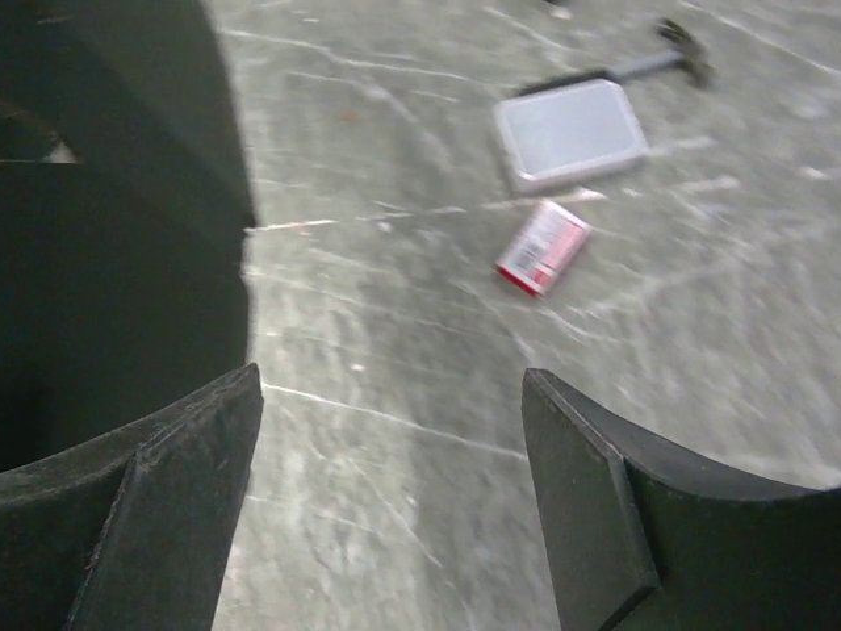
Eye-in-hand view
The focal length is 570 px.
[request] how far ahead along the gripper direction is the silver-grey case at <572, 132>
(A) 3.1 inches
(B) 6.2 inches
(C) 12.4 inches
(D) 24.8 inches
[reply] C
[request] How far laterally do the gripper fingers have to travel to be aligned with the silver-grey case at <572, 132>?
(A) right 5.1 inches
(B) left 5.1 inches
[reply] A
